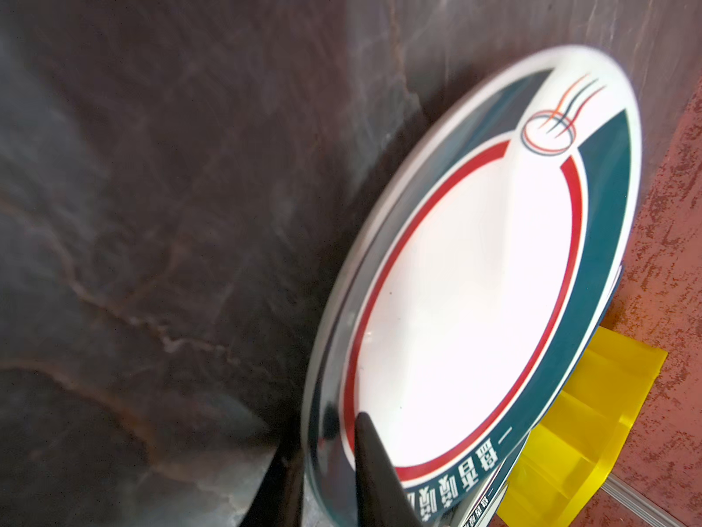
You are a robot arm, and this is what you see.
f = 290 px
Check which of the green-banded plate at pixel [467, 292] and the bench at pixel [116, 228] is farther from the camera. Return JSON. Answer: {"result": "green-banded plate"}
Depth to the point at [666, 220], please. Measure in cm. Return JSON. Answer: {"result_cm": 48.2}
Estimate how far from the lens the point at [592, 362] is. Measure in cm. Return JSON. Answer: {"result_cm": 49.0}
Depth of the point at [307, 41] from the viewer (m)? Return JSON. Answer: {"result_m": 0.053}
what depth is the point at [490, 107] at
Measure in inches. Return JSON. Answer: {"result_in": 3.1}
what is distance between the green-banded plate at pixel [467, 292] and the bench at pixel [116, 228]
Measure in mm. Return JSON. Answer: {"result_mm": 113}
